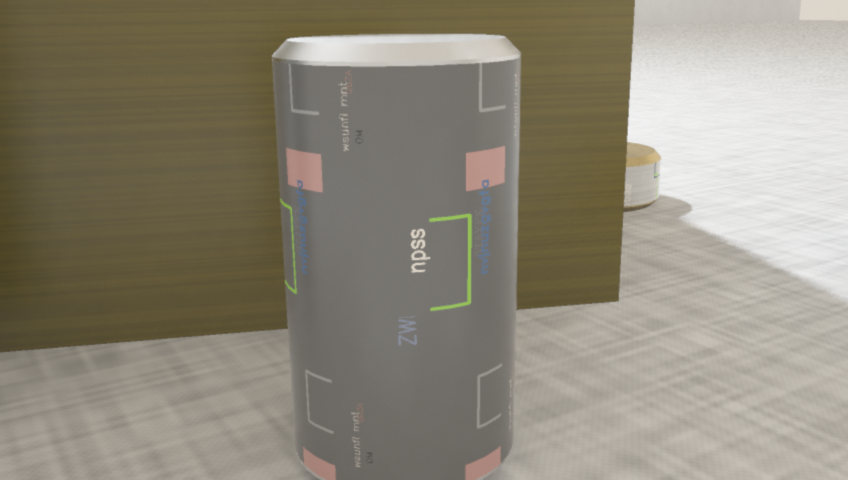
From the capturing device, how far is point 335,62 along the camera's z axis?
0.197 meters

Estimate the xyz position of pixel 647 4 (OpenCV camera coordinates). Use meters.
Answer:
(1.160, -1.222, 4.373)

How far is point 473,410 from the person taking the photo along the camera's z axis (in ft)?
0.738

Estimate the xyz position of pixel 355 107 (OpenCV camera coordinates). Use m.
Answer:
(-0.016, -0.031, 0.198)

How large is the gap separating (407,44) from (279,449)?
0.132 meters

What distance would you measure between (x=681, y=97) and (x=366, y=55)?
3.426ft

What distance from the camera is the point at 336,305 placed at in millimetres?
214

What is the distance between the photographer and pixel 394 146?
0.654 feet

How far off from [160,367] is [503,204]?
0.543ft

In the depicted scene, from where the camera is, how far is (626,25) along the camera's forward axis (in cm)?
34.7

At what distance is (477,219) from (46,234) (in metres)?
0.195

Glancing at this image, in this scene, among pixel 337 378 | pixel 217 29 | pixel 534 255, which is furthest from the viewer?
pixel 534 255

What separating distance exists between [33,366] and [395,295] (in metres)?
0.182

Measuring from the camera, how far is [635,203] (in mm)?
536

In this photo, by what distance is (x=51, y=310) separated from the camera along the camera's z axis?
332 mm

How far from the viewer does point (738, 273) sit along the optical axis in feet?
1.368

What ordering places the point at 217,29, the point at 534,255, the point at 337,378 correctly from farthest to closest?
the point at 534,255, the point at 217,29, the point at 337,378

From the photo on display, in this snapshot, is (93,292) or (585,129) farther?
(585,129)

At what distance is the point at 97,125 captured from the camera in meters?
0.317

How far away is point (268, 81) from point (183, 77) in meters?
0.032

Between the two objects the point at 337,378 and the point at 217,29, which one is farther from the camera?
the point at 217,29

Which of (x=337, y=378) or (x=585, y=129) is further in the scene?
(x=585, y=129)

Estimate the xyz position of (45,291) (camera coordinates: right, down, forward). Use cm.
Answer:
(-14.8, 2.0, 33.0)
